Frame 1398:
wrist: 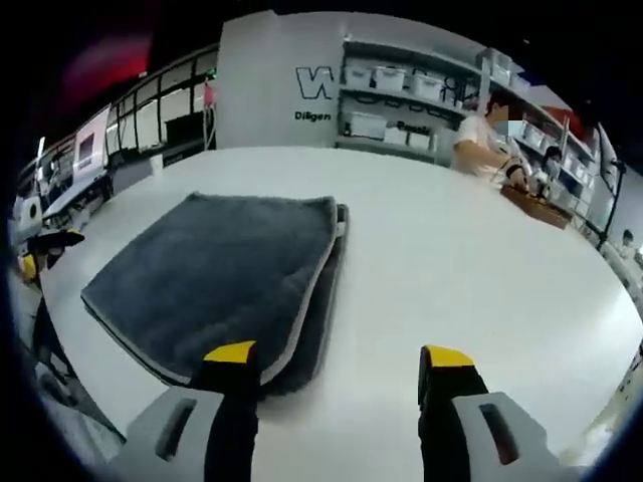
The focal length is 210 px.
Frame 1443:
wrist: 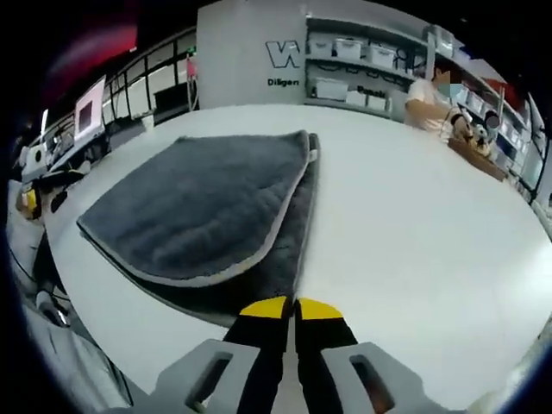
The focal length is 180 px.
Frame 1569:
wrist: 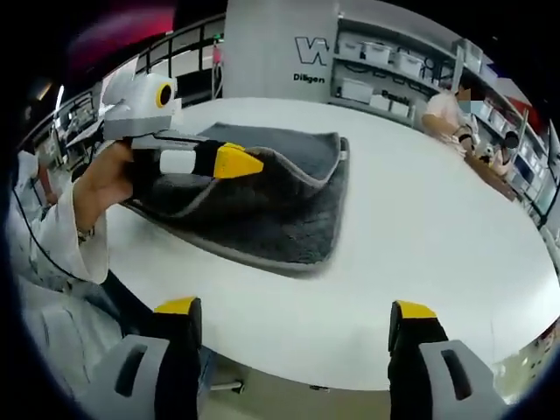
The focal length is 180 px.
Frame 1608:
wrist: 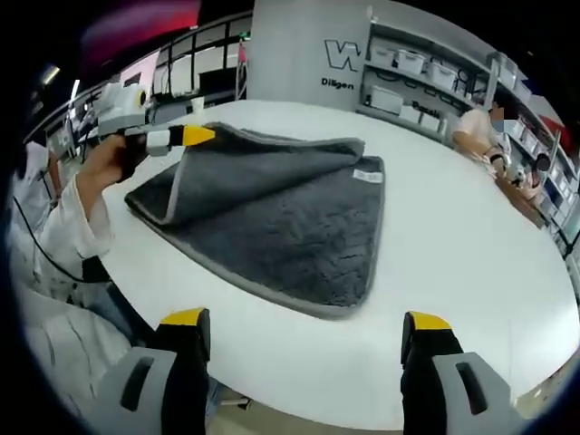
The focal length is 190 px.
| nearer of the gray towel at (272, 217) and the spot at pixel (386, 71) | the gray towel at (272, 217) |
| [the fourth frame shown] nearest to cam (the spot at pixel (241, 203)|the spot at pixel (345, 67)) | the spot at pixel (241, 203) |
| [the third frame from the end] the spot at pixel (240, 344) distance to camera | 0.061 meters |
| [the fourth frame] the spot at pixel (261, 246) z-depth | 0.193 meters |
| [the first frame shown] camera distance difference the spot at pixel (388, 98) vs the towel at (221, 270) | 2.101 meters |
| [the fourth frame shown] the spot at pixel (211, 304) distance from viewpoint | 0.150 meters |
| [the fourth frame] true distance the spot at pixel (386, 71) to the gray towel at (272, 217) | 3.107 meters |
